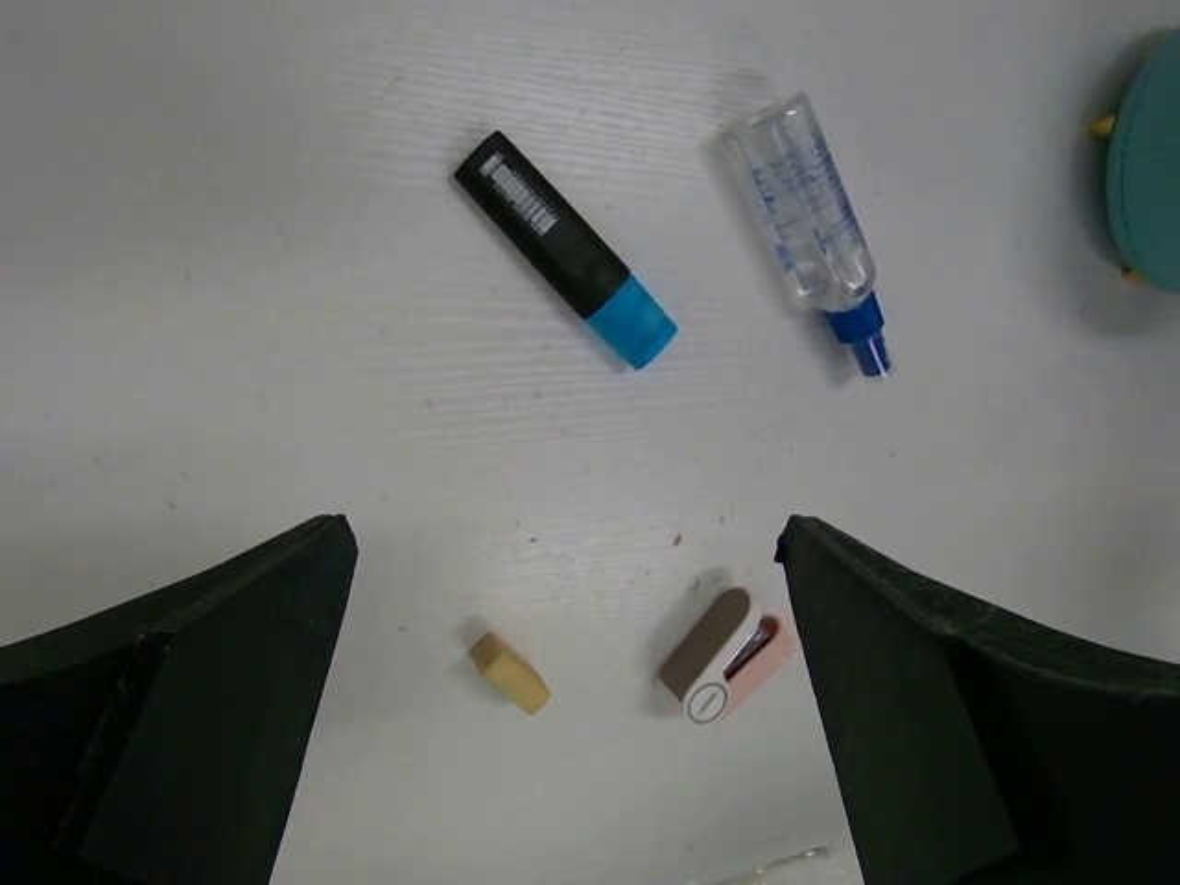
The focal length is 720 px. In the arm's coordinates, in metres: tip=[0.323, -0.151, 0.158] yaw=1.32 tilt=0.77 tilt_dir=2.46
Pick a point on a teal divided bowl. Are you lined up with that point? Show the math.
Teal divided bowl: at (1145, 142)
Going straight down, the gripper lands at: (440, 423)
Error right in the picture: about 0.342 m
Error up in the picture: about 0.120 m
Picture right, in the arm's axes = (cos(yaw), sin(yaw)) = (cos(1.32), sin(1.32)) = (0.248, 0.969)
Picture up, in the arm's axes = (-sin(yaw), cos(yaw)) = (-0.969, 0.248)
Move = error right * picture right + error up * picture up = 0.342 * (0.248, 0.969) + 0.120 * (-0.969, 0.248) = (-0.031, 0.361) m
New position = tip + move = (0.323, -0.151) + (-0.031, 0.361) = (0.292, 0.210) m
Distance to move = sqrt((-0.031)^2 + 0.361^2) = 0.362 m
Lined up (within 0.02 m)? 0.362 >= 0.02, so no
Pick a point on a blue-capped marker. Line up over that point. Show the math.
Blue-capped marker: at (526, 207)
Going straight down, the gripper lands at: (440, 423)
Error right in the picture: about 0.033 m
Error up in the picture: about 0.081 m
Picture right, in the arm's axes = (cos(yaw), sin(yaw)) = (cos(1.32), sin(1.32)) = (0.248, 0.969)
Picture up, in the arm's axes = (-sin(yaw), cos(yaw)) = (-0.969, 0.248)
Move = error right * picture right + error up * picture up = 0.033 * (0.248, 0.969) + 0.081 * (-0.969, 0.248) = (-0.070, 0.052) m
New position = tip + move = (0.323, -0.151) + (-0.070, 0.052) = (0.253, -0.099) m
Distance to move = sqrt((-0.070)^2 + 0.052^2) = 0.087 m
Lined up to begin with (within 0.02 m)? 0.087 >= 0.02, so no
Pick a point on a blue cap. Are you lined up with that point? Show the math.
Blue cap: at (633, 323)
Going straight down, the gripper lands at: (440, 423)
Error right in the picture: about 0.075 m
Error up in the picture: about 0.038 m
Picture right, in the arm's axes = (cos(yaw), sin(yaw)) = (cos(1.32), sin(1.32)) = (0.248, 0.969)
Picture up, in the arm's axes = (-sin(yaw), cos(yaw)) = (-0.969, 0.248)
Move = error right * picture right + error up * picture up = 0.075 * (0.248, 0.969) + 0.038 * (-0.969, 0.248) = (-0.018, 0.082) m
New position = tip + move = (0.323, -0.151) + (-0.018, 0.082) = (0.305, -0.069) m
Distance to move = sqrt((-0.018)^2 + 0.082^2) = 0.084 m
Lined up (within 0.02 m)? 0.084 >= 0.02, so no
